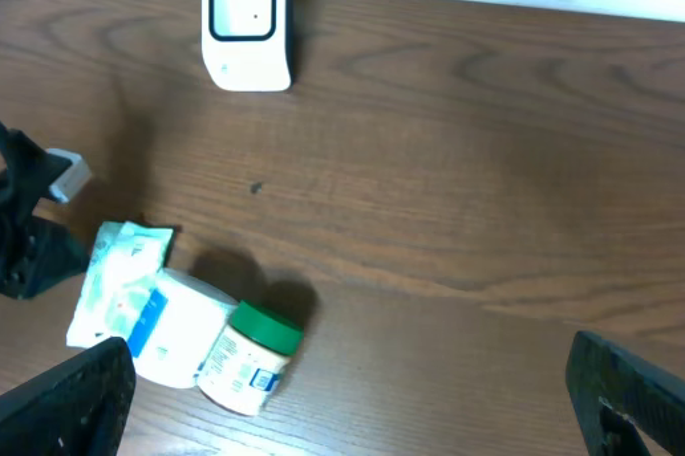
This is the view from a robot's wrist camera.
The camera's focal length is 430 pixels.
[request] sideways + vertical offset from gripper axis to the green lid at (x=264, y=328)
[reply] 69 mm to the left, 174 mm down
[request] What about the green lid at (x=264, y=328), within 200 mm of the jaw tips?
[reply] no
